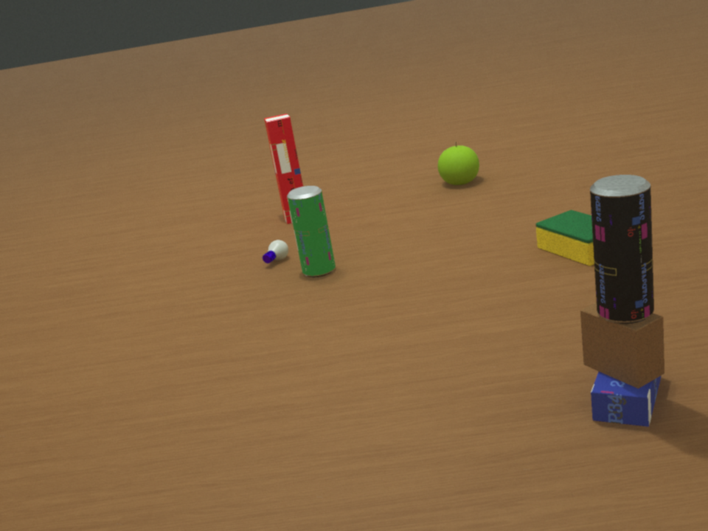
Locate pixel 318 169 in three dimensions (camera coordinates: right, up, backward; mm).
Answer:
(-81, 218, -1876)

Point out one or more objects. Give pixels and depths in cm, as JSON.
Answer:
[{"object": "can", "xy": [622, 248], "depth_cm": 75.4}, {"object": "bulb", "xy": [276, 251], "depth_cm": 135.2}]

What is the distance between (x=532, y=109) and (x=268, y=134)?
855 millimetres

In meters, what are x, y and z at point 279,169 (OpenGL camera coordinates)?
(-0.136, 0.175, -1.506)

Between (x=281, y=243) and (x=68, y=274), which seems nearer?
(x=281, y=243)

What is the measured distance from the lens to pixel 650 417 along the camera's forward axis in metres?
0.80

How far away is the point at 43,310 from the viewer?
4.394 feet

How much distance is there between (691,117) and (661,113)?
0.08 m

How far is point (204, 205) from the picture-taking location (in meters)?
1.75

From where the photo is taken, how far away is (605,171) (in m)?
1.53

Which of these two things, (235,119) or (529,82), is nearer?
(529,82)

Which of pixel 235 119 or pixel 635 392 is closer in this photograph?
pixel 635 392

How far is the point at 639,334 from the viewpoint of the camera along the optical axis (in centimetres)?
77.7

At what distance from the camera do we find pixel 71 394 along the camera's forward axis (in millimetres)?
1050

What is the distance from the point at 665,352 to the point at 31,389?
2.582ft

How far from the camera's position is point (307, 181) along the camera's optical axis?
70.59 inches

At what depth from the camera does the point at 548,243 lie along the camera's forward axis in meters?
1.22

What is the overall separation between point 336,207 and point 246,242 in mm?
202
